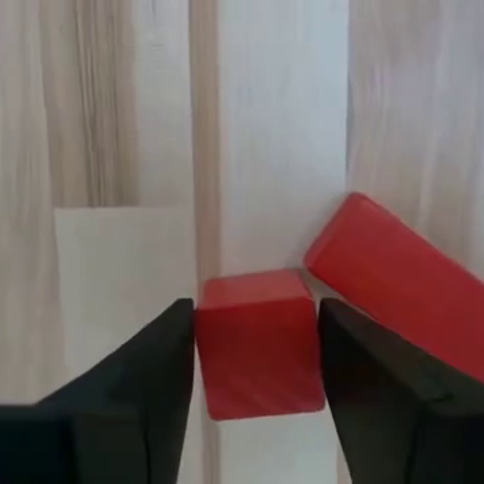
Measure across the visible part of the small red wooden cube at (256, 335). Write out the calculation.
Actual size: about 3.7 cm
Opposite edges: (251, 273), (264, 416)
Size in the image = sqrt((264 - 251)^2 + (416 - 273)^2) = 144 px
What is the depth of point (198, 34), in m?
0.12
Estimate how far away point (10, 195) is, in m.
0.13
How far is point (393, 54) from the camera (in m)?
0.12
